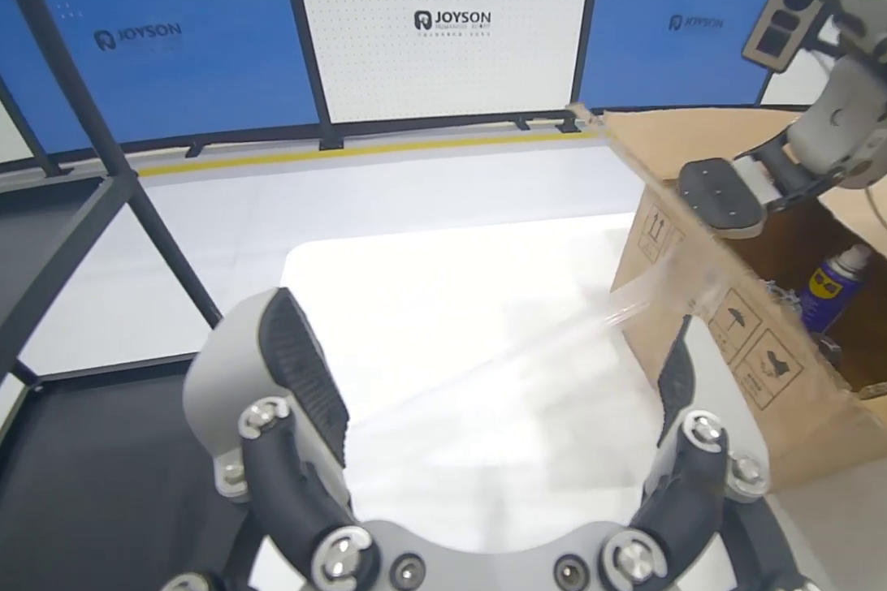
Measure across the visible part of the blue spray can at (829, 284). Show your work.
Physical span ≈ 4.2 cm
Opposite edges: (813, 273), (851, 298)
Span in the image = √((851 - 813)² + (298 - 273)²) = 45 px
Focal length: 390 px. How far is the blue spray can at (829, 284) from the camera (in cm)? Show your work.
Depth = focal length · physical span / span in the image = 390 · 4.2 / 45 = 36.4 cm
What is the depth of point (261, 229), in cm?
167.3
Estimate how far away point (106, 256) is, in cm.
148.5
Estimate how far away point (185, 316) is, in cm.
129.0
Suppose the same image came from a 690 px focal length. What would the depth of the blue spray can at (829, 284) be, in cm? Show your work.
Depth = focal length · physical span / span in the image = 690 · 4.2 / 45 = 64.4 cm
